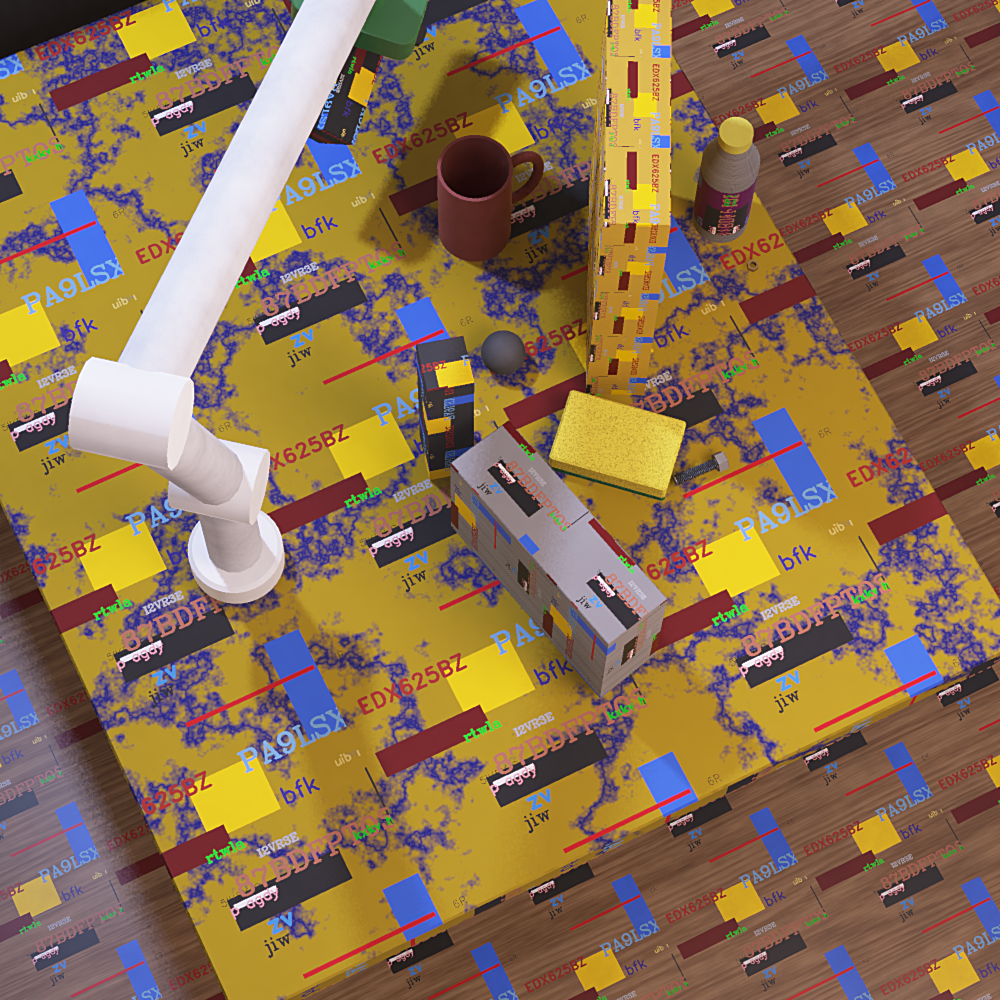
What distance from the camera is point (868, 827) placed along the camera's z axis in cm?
290.9

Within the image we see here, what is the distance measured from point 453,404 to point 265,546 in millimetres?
217

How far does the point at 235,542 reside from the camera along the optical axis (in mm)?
2168

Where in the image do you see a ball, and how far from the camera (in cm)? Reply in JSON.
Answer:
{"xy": [503, 352], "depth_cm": 230.9}

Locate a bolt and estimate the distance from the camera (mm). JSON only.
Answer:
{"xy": [703, 468], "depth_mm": 2299}

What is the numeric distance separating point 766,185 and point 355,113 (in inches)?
41.67

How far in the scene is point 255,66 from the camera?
96.87 inches

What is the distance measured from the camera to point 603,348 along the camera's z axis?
2248 millimetres

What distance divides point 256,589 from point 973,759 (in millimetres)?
1049

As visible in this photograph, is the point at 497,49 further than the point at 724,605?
Yes

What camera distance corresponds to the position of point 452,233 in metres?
2.349

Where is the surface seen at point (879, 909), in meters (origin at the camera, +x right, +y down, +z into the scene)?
(0.420, 0.453, 2.875)

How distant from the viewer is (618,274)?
2118mm

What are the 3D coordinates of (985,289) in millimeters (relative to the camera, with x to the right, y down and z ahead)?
(591, -256, 3164)

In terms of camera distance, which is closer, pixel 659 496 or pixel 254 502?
pixel 254 502

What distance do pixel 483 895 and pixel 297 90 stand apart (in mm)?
698

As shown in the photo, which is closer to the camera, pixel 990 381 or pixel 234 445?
pixel 234 445

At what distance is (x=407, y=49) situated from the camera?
218.6 cm

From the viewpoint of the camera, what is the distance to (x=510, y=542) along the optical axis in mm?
2153
